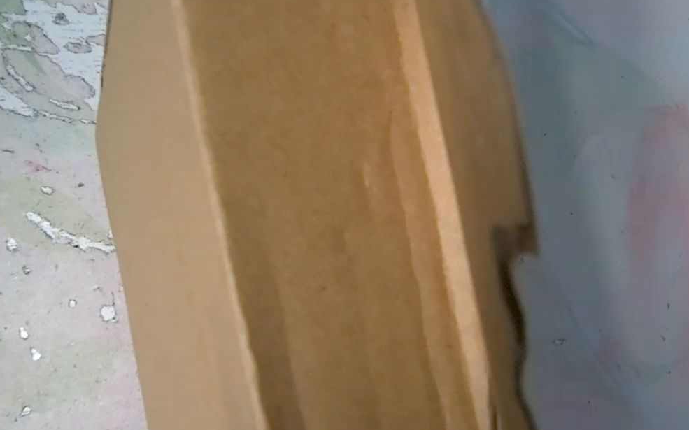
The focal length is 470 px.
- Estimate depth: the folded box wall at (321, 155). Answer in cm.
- roughly 8.4 cm
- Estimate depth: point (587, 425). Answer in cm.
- roughly 25.3 cm
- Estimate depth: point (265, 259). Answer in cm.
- roughly 7.9 cm
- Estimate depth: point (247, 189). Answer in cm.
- roughly 7.9 cm
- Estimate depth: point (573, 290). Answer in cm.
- roughly 26.2 cm
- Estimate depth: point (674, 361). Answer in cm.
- roughly 26.7 cm
